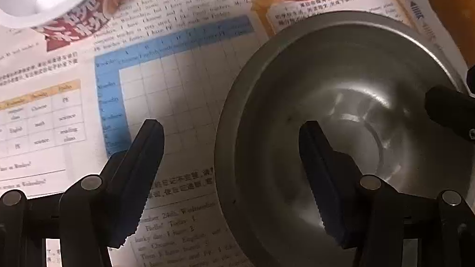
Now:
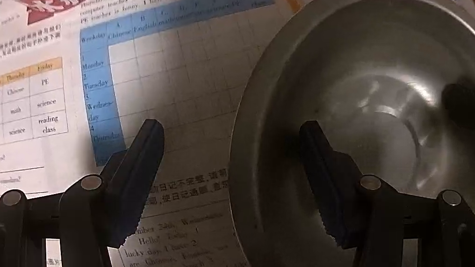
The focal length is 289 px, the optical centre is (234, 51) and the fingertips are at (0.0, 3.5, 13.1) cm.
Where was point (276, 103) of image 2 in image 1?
[249, 114]
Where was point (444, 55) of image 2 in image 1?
[402, 71]
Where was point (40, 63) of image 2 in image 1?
[61, 85]
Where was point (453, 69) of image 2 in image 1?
[412, 82]
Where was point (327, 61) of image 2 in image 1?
[297, 78]
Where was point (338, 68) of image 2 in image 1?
[307, 84]
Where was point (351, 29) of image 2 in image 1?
[316, 51]
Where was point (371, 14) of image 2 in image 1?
[333, 39]
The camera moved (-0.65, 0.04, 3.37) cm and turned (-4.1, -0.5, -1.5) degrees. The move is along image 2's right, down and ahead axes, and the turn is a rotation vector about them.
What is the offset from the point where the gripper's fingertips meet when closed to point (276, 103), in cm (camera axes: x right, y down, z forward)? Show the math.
In image 1: (249, 114)
Lens distortion: small
With the camera's turn undone = (249, 114) rotated by (4.1, 0.5, 1.5) degrees = (250, 93)
Disparity in x = 250 − 276 = -26 px
Pixels from centre = 250 − 234 = 16 px
Depth = (focal length × move right − pixels from centre × move ahead) ÷ disparity = (289 × (-0.65) − 16 × 3.37) ÷ (-26) = (-187.85 − 53.92) ÷ (-26) = -241.77 ÷ (-26) = 9.3 cm
Right of the camera = (x − centre x) × depth ÷ focal length = (276 − 234) × 9.3 ÷ 289 = 1.4 cm
Down from the camera = (y − centre y) × depth ÷ focal length = (103 − 51) × 9.3 ÷ 289 = 1.7 cm
Offset = (right, down, depth) − fingertips = (1.4, 1.7, 9.3) − (0.0, 3.5, 13.1) = (1.4, -1.8, -3.8) cm
Between the fingers? no
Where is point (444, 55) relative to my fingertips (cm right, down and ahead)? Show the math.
In image 1: (402, 71)
Lens distortion: too large to triangulate
Depth ≈ 11.7 cm
Right of the camera ≈ 10.5 cm
Down from the camera ≈ 0.2 cm
Offset = (right, down, depth) − fingertips = (10.5, 0.2, 11.7) − (0.0, 3.5, 13.1) = (10.5, -3.3, -1.4) cm
Between the fingers? no
